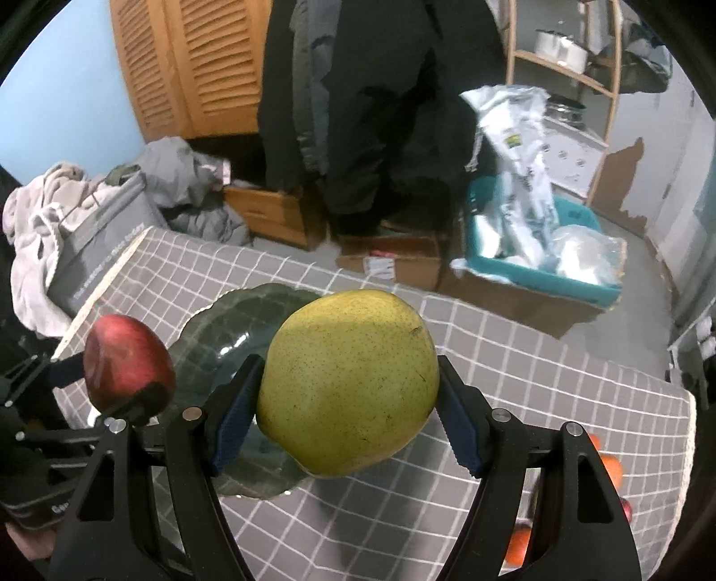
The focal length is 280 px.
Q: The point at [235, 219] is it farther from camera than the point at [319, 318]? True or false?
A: True.
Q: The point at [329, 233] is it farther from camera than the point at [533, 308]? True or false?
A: True.
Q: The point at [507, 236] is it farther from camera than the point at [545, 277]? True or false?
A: True.
